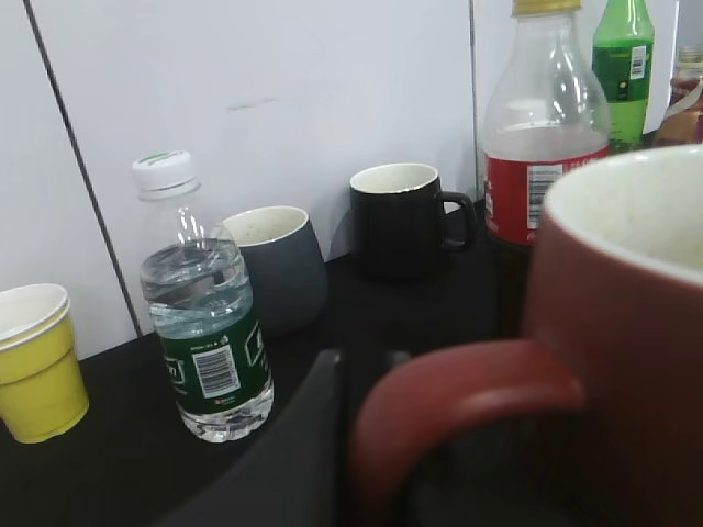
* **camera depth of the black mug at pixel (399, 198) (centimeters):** 42.9
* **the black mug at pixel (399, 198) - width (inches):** 4.2
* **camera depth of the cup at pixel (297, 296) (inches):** 15.7
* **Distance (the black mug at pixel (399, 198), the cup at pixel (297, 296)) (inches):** 4.4
